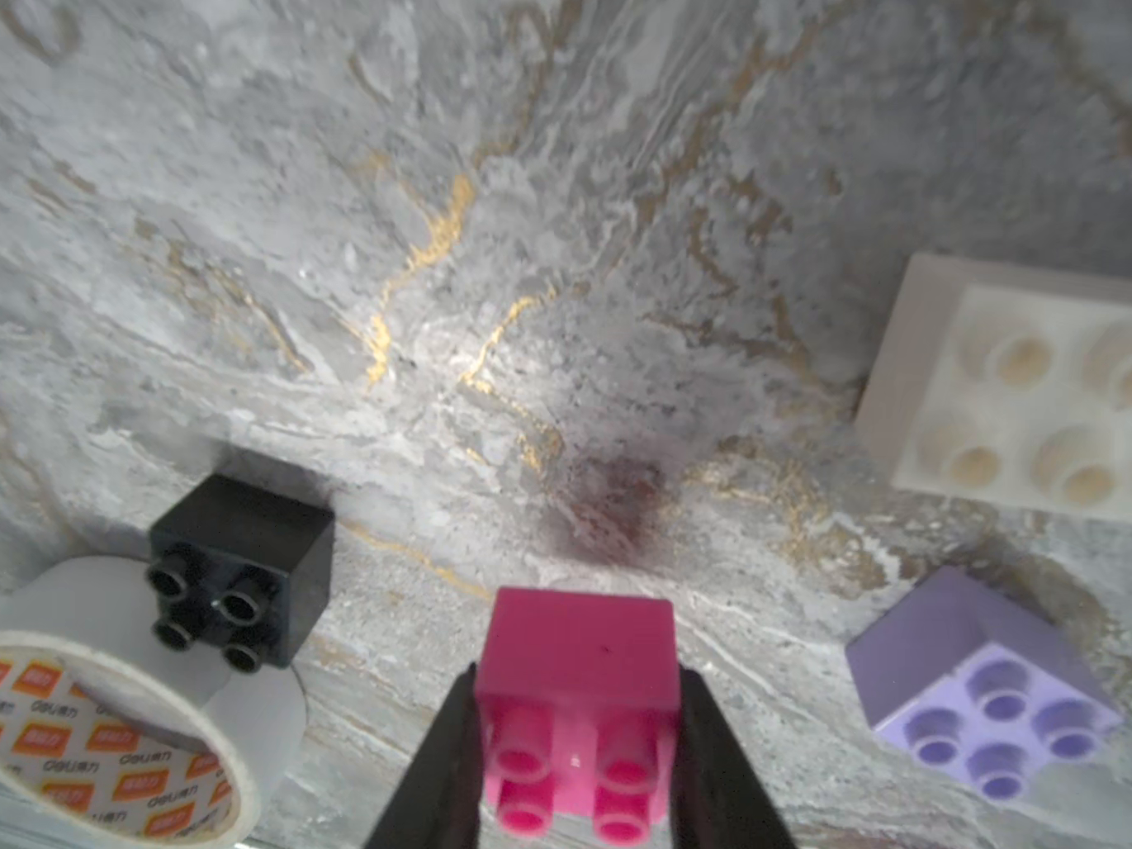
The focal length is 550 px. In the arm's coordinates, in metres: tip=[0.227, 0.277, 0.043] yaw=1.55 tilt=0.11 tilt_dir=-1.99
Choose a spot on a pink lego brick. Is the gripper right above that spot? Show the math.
Pink lego brick: at (579, 702)
Going straight down, the gripper lands at: (586, 705)
Gap right in the picture ~ 0.000 m
Gap up in the picture ~ 0.009 m
Picture right, in the arm's axes = (cos(yaw), sin(yaw)) = (cos(1.55), sin(1.55)) = (0.021, 1.000)
Picture up, in the arm's axes = (-sin(yaw), cos(yaw)) = (-1.000, 0.021)
Move = gap right * picture right + gap up * picture up = 0.000 * (0.021, 1.000) + 0.009 * (-1.000, 0.021) = (-0.009, 0.000) m
Target = tip + move = (0.227, 0.277) + (-0.009, 0.000) = (0.218, 0.277) m
Distance to move = sqrt((-0.009)**2 + 0.000**2) = 0.009 m
Lined up (within 0.02 m)? 0.009 < 0.02, so yes
